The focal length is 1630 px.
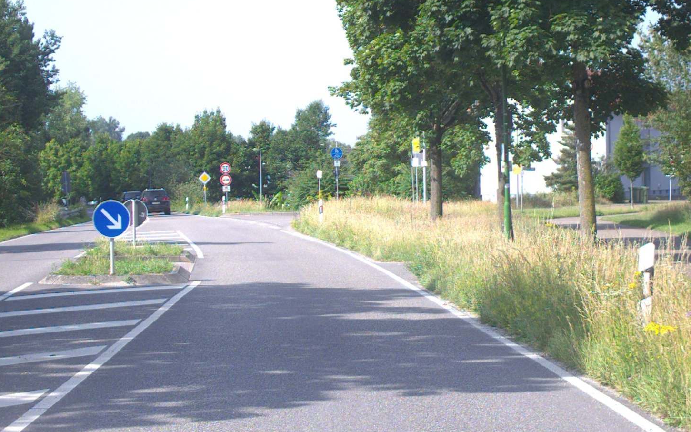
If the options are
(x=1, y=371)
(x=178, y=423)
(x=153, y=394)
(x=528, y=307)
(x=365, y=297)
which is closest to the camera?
(x=178, y=423)

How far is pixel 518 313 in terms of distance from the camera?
1738 cm

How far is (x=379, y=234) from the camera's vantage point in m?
41.1

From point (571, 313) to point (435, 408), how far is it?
404 centimetres

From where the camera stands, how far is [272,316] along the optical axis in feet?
65.9

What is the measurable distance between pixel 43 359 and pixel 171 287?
33.5 feet

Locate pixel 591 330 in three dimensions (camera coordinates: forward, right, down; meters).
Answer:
(14.61, 2.20, 1.02)

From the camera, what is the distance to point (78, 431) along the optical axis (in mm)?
10521

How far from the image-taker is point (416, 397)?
1232cm

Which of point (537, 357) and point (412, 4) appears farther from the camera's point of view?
point (412, 4)

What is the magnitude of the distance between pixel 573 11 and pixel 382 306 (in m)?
6.50

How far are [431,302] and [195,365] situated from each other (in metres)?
8.35

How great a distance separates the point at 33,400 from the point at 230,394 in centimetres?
148

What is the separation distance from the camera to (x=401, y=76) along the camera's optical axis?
33.4 meters

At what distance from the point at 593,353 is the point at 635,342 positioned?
1715 millimetres

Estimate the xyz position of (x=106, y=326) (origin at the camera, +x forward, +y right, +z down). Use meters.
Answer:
(18.33, -2.68, 1.24)

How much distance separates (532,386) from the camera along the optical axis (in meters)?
13.0

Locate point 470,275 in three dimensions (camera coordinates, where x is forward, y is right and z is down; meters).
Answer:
(22.14, 1.70, 0.80)

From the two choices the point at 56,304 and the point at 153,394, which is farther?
the point at 56,304

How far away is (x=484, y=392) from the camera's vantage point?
41.6 feet

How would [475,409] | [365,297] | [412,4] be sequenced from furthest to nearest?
1. [412,4]
2. [365,297]
3. [475,409]

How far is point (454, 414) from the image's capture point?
1139cm

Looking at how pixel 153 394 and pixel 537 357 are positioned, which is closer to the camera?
pixel 153 394
